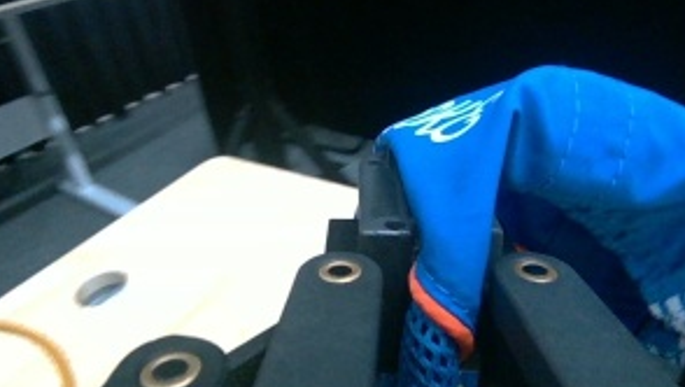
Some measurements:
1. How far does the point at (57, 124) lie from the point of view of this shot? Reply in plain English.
1.6 m, roughly.
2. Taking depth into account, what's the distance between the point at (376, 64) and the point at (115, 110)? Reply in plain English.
Approximately 1.4 m.
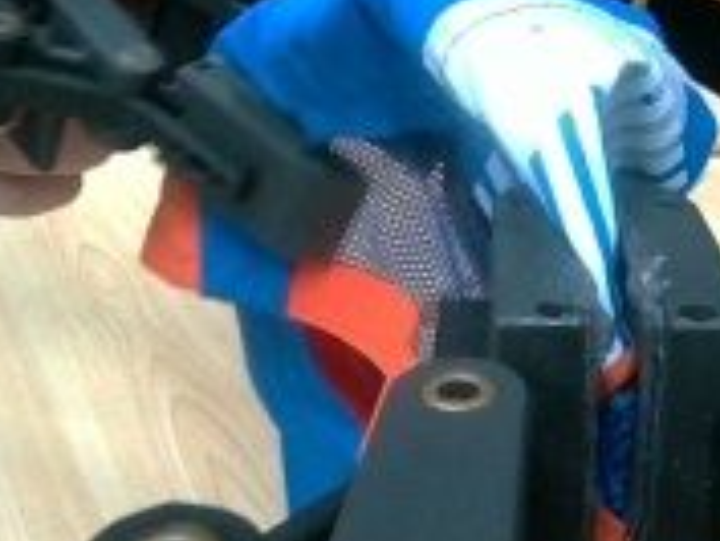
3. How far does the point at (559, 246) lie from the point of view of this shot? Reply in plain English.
0.1 m, roughly.
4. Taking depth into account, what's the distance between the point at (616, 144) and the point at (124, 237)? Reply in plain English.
Approximately 0.4 m.
